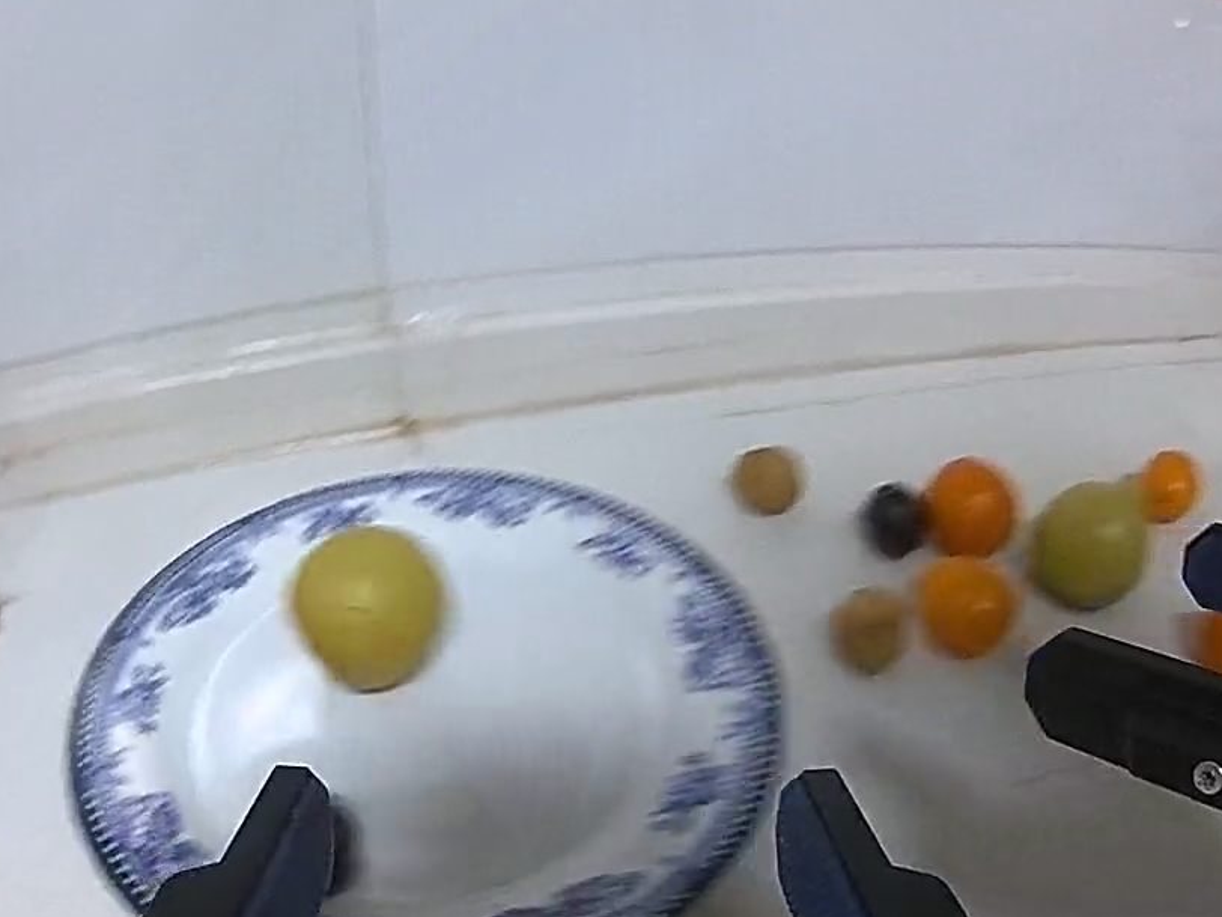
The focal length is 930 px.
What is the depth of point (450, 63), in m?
0.33
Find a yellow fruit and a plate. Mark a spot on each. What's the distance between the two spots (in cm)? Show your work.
Yellow fruit: pixel (366, 606), depth: about 27.1 cm
Plate: pixel (724, 673), depth: about 28.1 cm
Gap in the image plane: about 11.0 cm
Depth gap = 28.1 - 27.1 = 1.0 cm
Total distance = sqrt(gap in the image plane^2 + depth gap^2) = sqrt(11.0^2 + 1.0^2) = 11.0 cm
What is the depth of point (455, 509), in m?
0.35
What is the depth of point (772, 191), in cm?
40.8
